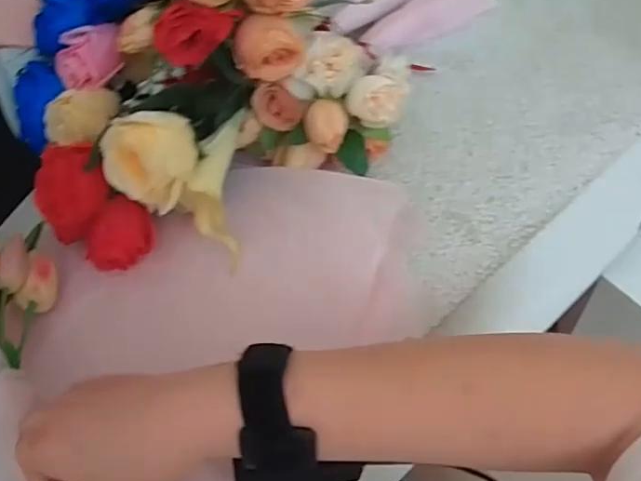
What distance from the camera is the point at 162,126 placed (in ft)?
1.066

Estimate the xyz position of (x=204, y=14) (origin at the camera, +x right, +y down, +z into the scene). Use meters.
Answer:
(-0.077, -0.136, 0.324)

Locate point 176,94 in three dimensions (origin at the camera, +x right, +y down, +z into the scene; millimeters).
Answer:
(-91, -91, 337)

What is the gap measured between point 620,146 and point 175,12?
323mm

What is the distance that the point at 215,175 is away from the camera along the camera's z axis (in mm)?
368

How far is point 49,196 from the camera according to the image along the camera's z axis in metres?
0.371

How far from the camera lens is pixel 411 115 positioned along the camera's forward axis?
0.435m

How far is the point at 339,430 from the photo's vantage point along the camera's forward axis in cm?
24.1

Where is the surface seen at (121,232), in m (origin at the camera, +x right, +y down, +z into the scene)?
(-0.142, -0.011, 0.390)

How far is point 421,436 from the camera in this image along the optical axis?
23.4cm

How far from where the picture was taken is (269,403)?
0.240 m

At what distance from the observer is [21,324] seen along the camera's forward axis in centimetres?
37.6

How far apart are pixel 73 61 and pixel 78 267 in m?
0.152

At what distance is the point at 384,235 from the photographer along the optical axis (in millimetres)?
347
